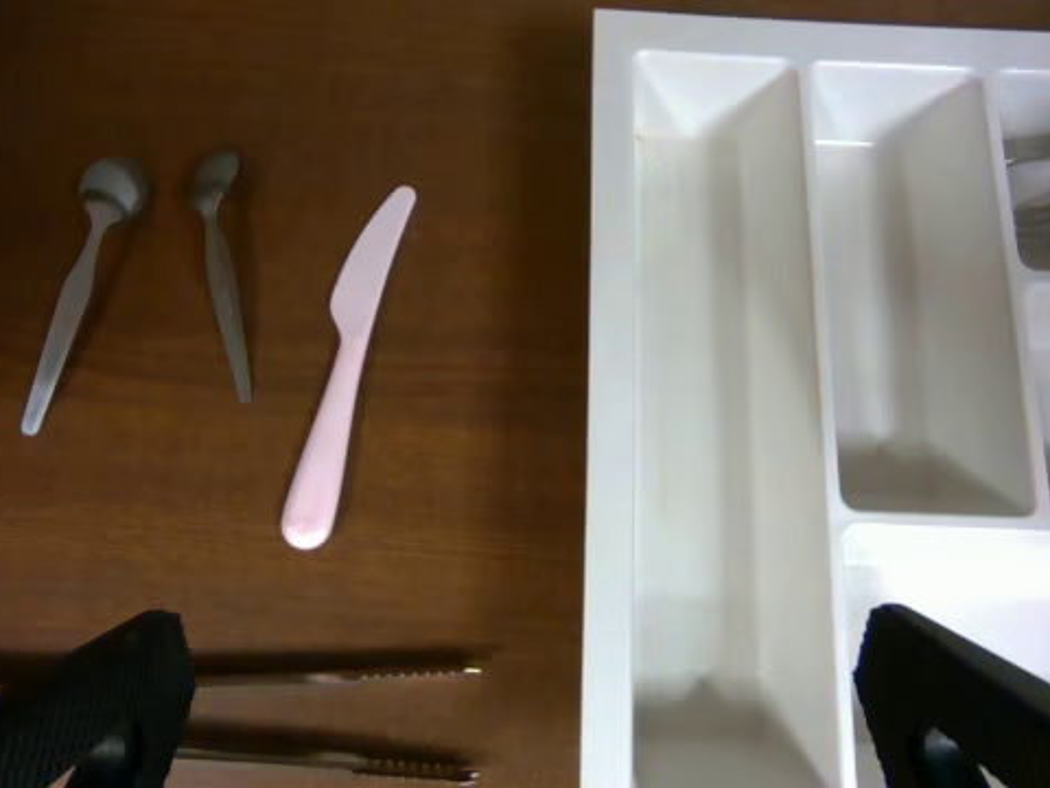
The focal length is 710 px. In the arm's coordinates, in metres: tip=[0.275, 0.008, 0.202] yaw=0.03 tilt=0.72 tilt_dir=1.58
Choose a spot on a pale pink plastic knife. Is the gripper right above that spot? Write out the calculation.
Pale pink plastic knife: pixel (346, 375)
Spot straight below the gripper: (514, 605)
Gap right in the image ≈ -0.076 m
Gap up in the image ≈ 0.098 m
Image right, in the arm's axes = (cos(yaw), sin(yaw)) = (cos(0.03), sin(0.03)) = (1.000, 0.030)
Image up, in the arm's axes = (-sin(yaw), cos(yaw)) = (-0.030, 1.000)
Move = gap right × image right + gap up × image up = -0.076 × (1.000, 0.030) + 0.098 × (-0.030, 1.000) = (-0.079, 0.096) m
Target = tip + move = (0.275, 0.008) + (-0.079, 0.096) = (0.196, 0.104) m
Length of the move = √((-0.079)² + 0.096²) = 0.124 m
Lined up (within 0.02 m)? 0.124 ≥ 0.02, so no
